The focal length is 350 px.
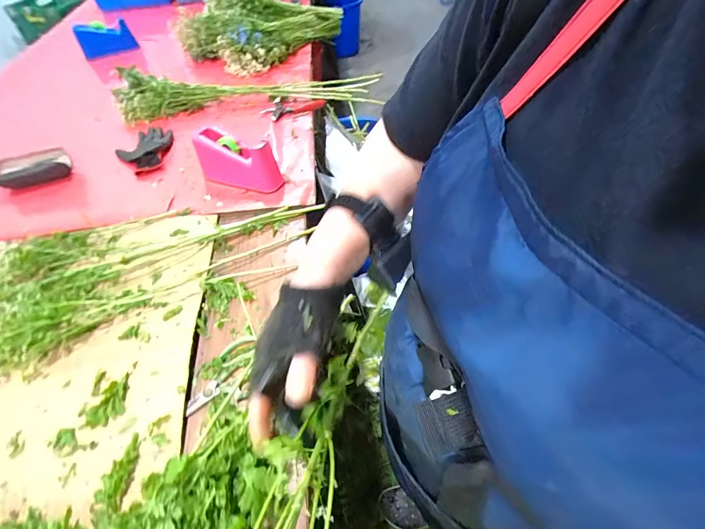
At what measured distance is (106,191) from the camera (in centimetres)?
86.0

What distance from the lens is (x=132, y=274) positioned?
686 mm

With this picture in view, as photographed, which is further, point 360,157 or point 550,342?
point 360,157

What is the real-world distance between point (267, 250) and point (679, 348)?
0.661 metres

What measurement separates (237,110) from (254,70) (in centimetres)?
25.5

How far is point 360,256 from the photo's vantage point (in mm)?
354

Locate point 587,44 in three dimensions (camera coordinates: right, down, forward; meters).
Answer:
(0.107, -0.100, 0.160)

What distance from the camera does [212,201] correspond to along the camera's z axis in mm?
809

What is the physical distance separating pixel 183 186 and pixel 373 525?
1.062 meters

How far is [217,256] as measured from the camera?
0.708 m

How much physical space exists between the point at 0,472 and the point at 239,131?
94.1 cm

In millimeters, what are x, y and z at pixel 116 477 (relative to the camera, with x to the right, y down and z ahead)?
(-297, 269, 443)

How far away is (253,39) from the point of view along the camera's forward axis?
1.276 m

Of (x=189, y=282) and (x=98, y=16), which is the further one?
(x=98, y=16)

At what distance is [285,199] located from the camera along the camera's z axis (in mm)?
795

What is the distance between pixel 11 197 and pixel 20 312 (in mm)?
472

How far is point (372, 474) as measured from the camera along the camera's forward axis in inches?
42.43

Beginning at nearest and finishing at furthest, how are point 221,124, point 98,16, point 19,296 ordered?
point 19,296 → point 221,124 → point 98,16

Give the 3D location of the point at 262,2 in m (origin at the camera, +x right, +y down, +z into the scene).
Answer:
(-0.381, -1.107, 1.483)

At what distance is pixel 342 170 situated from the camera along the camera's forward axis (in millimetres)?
1216

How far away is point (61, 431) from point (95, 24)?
1681 millimetres

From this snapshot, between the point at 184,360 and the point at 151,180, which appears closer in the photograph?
the point at 184,360

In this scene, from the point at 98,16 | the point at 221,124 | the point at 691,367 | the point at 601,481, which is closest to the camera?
the point at 691,367
